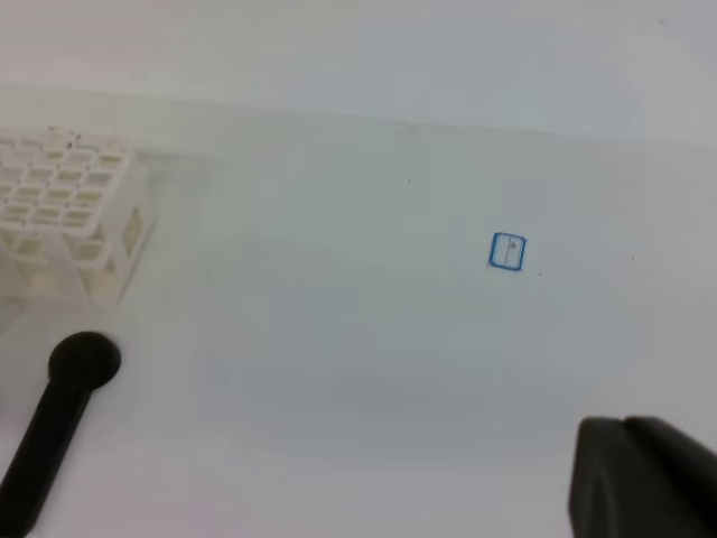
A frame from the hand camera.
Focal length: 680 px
- How far away does the spot at pixel (x=318, y=457) sit from the point where this was shot, in cm?
- 41.7 centimetres
- Depth to the spot at pixel (x=669, y=298), please. Answer in cm.
- 52.4 centimetres
- Need the closer of the spot at pixel (x=329, y=504) and the spot at pixel (x=312, y=248) to the camera.
- the spot at pixel (x=329, y=504)
